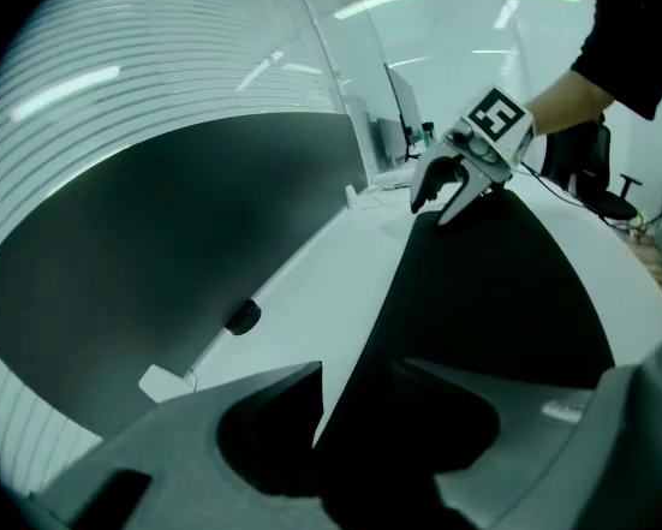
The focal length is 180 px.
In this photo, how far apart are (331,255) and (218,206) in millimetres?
185

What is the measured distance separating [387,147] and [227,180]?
853 mm

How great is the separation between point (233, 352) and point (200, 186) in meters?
0.204

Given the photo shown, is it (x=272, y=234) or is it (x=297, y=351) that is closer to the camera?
(x=297, y=351)

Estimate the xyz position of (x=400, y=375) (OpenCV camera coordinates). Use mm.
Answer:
(32, 53, 74)

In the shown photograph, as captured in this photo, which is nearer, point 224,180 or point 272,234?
point 224,180

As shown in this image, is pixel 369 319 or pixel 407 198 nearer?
pixel 369 319

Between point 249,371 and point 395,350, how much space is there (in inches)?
6.08

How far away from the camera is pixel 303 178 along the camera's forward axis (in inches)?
13.24

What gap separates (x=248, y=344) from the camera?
207 millimetres

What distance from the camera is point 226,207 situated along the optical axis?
0.728 ft

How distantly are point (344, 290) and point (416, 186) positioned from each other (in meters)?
0.179

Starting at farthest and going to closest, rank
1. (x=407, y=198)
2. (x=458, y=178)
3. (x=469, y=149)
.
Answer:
(x=407, y=198) → (x=458, y=178) → (x=469, y=149)

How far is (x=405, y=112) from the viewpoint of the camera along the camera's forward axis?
0.636m

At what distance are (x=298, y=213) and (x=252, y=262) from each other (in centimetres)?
13.0

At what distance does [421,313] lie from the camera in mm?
156

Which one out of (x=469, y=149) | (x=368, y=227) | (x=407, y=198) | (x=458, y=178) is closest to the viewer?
(x=469, y=149)

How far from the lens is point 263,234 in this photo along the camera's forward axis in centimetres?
27.5

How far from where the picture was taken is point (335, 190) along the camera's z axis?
1.416 feet

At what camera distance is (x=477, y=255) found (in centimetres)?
18.1

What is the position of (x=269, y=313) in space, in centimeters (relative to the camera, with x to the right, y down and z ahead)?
(-8.5, 6.5, 24.2)

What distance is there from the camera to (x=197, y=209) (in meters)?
0.191

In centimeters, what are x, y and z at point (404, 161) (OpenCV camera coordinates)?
(40.3, -59.6, 91.0)
